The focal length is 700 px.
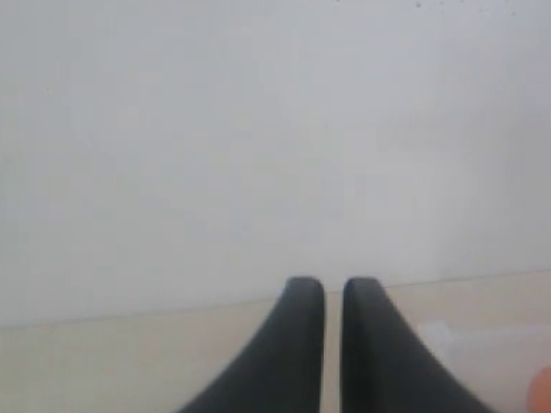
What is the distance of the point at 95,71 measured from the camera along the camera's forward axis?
2.127 feet

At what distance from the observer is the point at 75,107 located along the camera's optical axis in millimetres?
661

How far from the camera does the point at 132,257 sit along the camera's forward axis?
0.721 m

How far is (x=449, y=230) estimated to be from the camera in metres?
0.708

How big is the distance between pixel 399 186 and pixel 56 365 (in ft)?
1.175

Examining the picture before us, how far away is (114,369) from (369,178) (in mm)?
292

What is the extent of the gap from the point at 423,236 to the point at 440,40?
0.202 m

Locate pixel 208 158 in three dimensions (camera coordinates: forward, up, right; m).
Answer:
(0.679, 0.047, -0.064)

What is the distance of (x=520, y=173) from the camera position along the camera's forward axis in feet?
2.241

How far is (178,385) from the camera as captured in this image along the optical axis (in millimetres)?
596

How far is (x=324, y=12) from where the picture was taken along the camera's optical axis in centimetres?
62.1

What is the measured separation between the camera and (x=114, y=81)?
652 millimetres

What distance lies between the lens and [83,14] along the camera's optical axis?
0.628 metres

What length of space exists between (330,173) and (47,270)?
29.6cm

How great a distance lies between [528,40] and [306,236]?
0.947ft

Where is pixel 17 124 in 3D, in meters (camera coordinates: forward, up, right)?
(0.668, 0.077, -0.235)

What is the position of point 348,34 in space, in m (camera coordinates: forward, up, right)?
(0.628, 0.157, 0.066)

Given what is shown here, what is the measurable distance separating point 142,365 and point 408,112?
333mm
